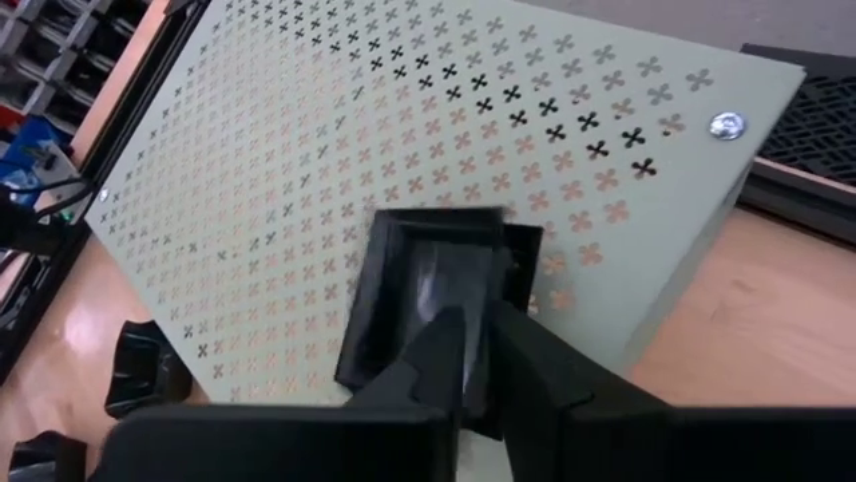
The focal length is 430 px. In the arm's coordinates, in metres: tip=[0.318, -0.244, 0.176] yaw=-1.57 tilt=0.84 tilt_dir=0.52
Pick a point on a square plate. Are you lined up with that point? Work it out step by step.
Square plate: at (428, 289)
Going straight down, the gripper lands at: (518, 334)
Gap right in the image ≈ -0.015 m
Gap up in the image ≈ 0.010 m
Image right, in the arm's axes = (cos(yaw), sin(yaw)) = (cos(-1.57), sin(-1.57)) = (0.001, -1.000)
Image up, in the arm's axes = (-sin(yaw), cos(yaw)) = (1.000, 0.001)
Move = gap right × image right + gap up × image up = -0.015 × (0.001, -1.000) + 0.010 × (1.000, 0.001) = (0.010, 0.015) m
New position = tip + move = (0.318, -0.244) + (0.010, 0.015) = (0.328, -0.229) m
Length of the move = √(0.010² + 0.015²) = 0.018 m
Lined up (within 0.02 m)? 0.018 < 0.02, so yes
